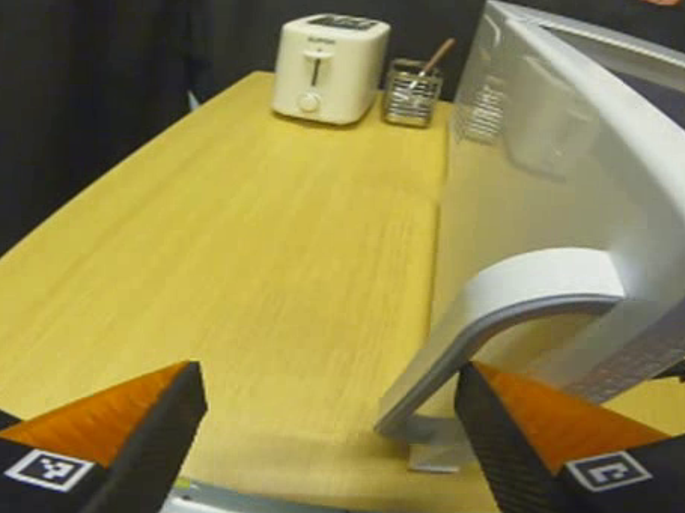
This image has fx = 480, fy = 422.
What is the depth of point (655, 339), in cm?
9.5
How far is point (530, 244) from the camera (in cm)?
18.7
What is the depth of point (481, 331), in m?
0.124
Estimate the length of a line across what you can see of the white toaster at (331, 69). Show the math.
Real size ≈ 14.4 cm
Opposite edges: (276, 58), (379, 79)
Size in the image = √((379 − 276)² + (79 − 58)²) = 105 px
